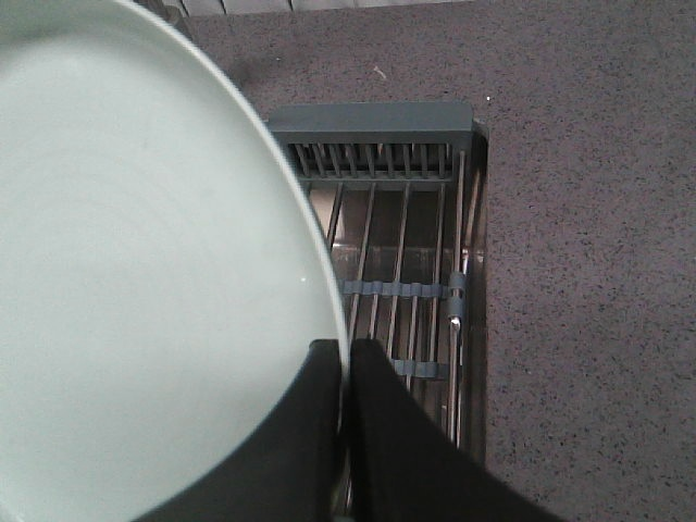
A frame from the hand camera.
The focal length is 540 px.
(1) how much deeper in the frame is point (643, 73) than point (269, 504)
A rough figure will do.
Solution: Point (643, 73) is 41 cm farther back.
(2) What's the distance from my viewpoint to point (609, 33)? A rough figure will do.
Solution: Somewhere near 51 cm.
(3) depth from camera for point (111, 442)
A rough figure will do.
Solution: Maybe 18 cm.
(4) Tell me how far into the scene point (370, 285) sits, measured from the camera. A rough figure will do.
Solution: Depth: 48 cm.
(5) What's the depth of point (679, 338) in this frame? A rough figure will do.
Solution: Roughly 34 cm.
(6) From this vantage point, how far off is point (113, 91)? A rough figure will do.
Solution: Depth: 17 cm.
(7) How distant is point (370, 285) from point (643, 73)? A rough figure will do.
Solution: They're about 30 cm apart.
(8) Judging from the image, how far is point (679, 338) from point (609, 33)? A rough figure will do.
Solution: Looks like 31 cm.
